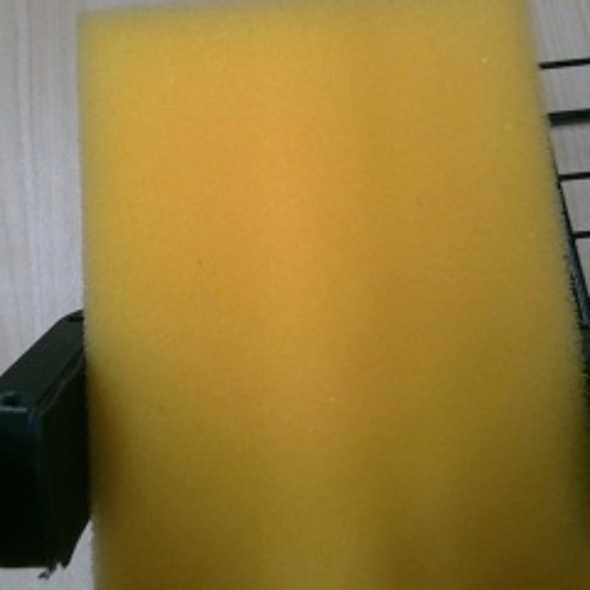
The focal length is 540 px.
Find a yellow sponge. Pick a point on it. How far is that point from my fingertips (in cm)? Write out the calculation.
Where the fingertips would meet: at (306, 325), depth ≈ 11.2 cm
Yellow sponge: at (342, 441), depth ≈ 6.8 cm
Forward = object depth − fingertip depth = 6.8 − 11.2 = -4.4 cm
Right of the fingertips ≈ 0.1 cm
Down from the fingertips ≈ 1.2 cm
Total distance = √(forward² + right² + down²) = √((-4.4)² + 0.1² + 1.2²) = 4.6 cm
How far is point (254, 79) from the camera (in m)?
0.073
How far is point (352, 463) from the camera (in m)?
0.068
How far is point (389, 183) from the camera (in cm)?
7.1
